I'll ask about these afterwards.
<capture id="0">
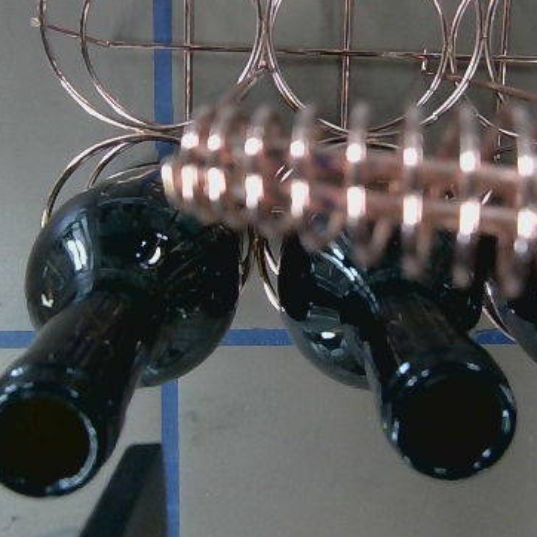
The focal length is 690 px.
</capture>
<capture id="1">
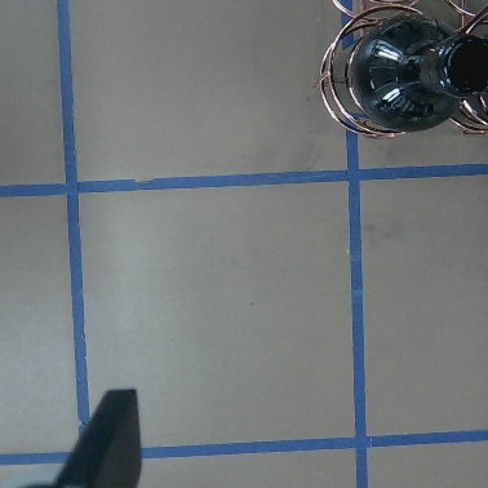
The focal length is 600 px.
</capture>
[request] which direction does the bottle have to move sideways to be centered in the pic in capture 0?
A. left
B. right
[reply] B
